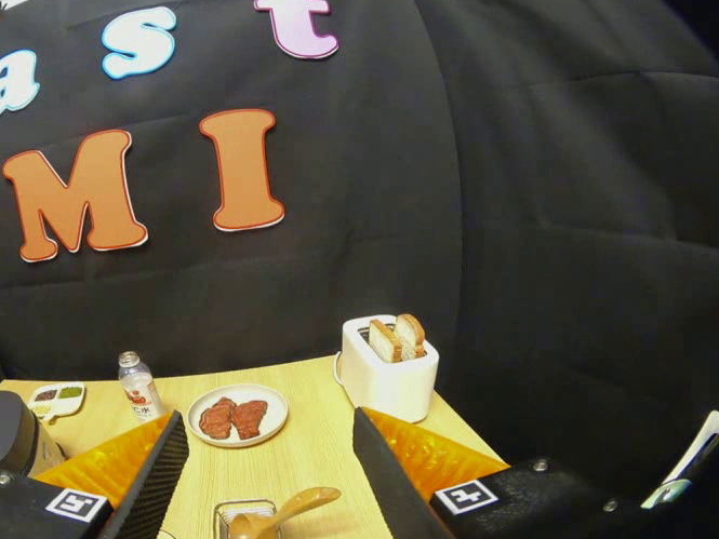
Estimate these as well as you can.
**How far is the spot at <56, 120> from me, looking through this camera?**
About 501 mm.

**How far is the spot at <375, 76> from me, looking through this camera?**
About 747 mm.

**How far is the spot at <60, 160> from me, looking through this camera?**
About 533 mm.

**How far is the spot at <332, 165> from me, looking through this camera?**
About 772 mm.

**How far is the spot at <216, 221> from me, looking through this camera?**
About 716 mm.

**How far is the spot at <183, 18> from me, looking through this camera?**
About 543 mm.

